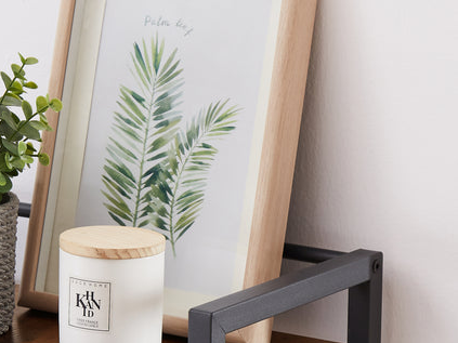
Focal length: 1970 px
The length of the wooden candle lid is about 0.08 metres.
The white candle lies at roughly 1.48 metres from the camera.
